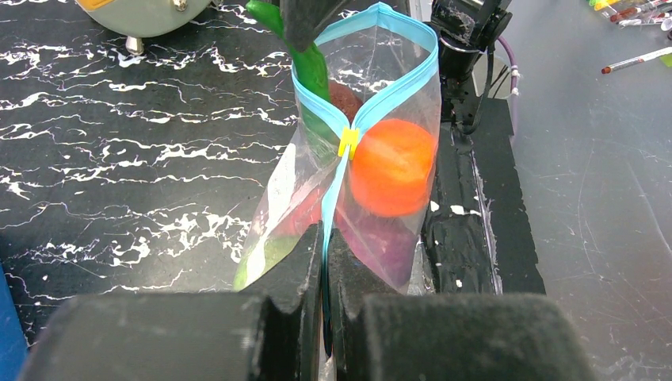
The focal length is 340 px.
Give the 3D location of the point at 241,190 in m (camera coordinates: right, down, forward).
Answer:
(-0.108, -0.004, 0.418)

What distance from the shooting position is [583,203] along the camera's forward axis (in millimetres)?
426

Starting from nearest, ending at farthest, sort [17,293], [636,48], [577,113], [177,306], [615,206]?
[177,306], [17,293], [615,206], [577,113], [636,48]

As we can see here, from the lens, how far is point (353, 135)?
166 mm

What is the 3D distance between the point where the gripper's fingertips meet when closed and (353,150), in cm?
4.4

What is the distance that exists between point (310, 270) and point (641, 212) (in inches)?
20.25

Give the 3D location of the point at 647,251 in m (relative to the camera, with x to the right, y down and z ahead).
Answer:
(0.377, 0.068, 0.402)

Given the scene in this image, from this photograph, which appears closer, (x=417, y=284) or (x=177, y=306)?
(x=177, y=306)

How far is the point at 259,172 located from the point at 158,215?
0.13m

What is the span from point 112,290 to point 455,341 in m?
0.42

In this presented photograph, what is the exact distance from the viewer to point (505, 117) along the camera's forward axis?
1.574ft

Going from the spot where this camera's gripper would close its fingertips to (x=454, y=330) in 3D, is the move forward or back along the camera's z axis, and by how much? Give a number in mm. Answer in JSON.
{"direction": "back", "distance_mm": 117}

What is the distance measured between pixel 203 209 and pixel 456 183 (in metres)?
0.31

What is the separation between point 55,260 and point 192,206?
6.07 inches

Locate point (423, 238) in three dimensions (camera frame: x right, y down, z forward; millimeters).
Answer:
(111, 53, 408)

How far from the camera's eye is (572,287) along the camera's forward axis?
0.38m

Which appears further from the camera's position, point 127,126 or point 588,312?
point 127,126

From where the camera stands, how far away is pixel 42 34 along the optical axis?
52.6 cm

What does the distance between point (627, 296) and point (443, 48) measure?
36.3cm

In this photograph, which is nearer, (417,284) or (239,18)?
(417,284)

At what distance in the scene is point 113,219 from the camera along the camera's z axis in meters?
0.40

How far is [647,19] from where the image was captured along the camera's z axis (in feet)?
1.87

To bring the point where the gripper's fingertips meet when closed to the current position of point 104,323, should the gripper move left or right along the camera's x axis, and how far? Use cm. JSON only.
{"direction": "left", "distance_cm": 2.0}

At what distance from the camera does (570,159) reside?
1.491 feet

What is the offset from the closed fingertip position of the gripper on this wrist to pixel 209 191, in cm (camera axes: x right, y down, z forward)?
(-14.4, -2.1, 26.7)

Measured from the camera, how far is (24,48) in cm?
51.1

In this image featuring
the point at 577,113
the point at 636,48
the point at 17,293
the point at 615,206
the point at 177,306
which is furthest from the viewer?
the point at 636,48
